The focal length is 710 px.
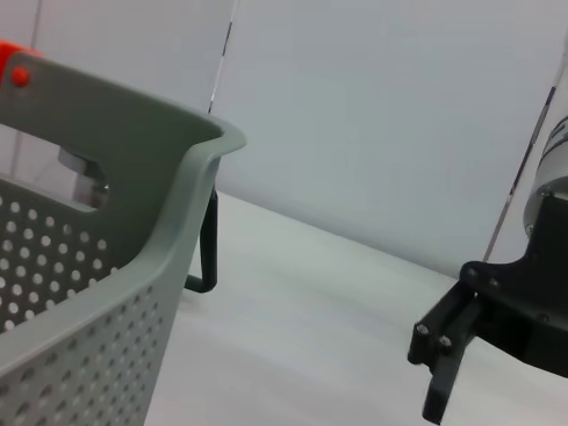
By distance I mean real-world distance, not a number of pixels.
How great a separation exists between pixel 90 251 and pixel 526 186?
0.60 metres

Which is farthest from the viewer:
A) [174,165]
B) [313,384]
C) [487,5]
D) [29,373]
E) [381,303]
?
[487,5]

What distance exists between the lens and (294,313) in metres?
0.61

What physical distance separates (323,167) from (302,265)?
187 mm

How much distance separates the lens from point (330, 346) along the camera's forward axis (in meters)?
0.57

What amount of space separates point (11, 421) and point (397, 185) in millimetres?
712

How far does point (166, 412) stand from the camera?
0.42 meters

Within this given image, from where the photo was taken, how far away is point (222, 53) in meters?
0.89

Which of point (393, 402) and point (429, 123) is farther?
point (429, 123)

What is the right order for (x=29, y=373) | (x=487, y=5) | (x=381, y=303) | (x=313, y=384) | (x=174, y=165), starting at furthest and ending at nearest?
1. (x=487, y=5)
2. (x=381, y=303)
3. (x=313, y=384)
4. (x=174, y=165)
5. (x=29, y=373)

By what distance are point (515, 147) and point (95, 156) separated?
23.45 inches

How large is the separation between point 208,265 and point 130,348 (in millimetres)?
294

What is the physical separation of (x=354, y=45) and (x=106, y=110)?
564 mm

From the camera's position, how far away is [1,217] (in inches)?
13.71

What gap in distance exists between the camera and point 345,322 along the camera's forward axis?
628 millimetres

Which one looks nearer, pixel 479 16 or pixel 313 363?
pixel 313 363

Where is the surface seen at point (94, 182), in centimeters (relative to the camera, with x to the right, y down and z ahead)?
(-13.3, -2.1, 50.0)

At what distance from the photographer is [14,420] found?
7.15 inches

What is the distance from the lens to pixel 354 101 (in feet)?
2.80

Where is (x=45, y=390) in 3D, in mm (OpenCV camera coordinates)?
(-65, 49, 194)

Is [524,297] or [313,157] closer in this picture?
[524,297]

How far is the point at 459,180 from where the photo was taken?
83.4 centimetres

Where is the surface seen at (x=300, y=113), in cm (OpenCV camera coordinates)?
(2.0, -12.4, 87.6)
